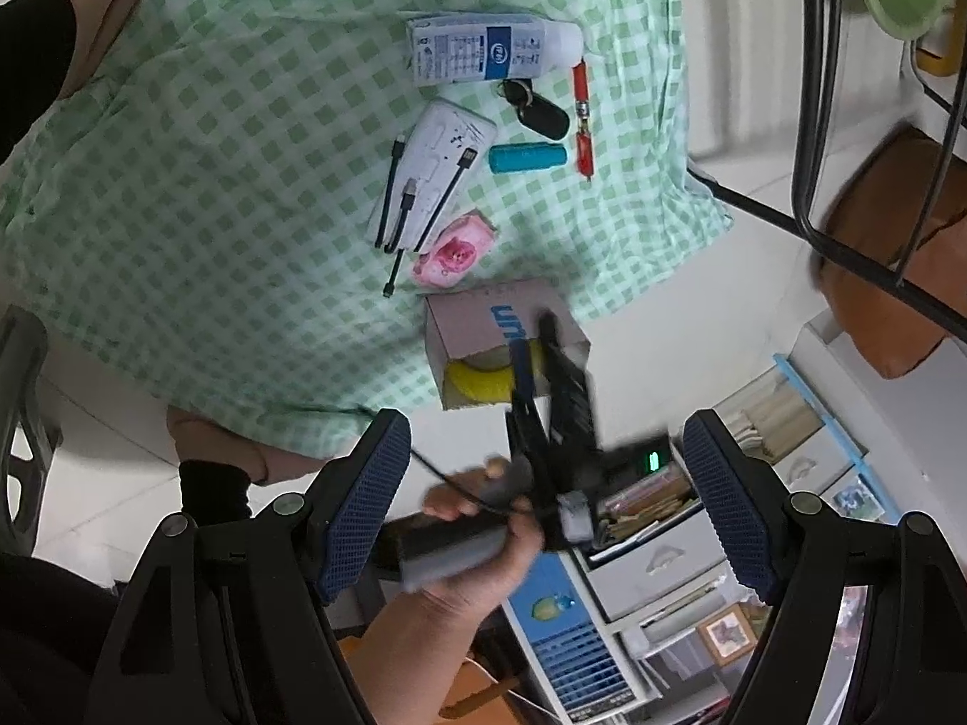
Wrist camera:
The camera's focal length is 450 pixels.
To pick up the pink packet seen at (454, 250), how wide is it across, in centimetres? 4.2 cm
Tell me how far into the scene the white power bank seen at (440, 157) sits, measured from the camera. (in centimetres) 33.5 cm
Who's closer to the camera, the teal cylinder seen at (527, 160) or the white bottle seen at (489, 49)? the white bottle
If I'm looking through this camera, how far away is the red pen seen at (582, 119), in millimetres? 375 mm
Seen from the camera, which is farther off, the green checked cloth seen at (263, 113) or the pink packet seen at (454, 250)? the pink packet
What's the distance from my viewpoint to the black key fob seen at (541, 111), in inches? 13.6 in
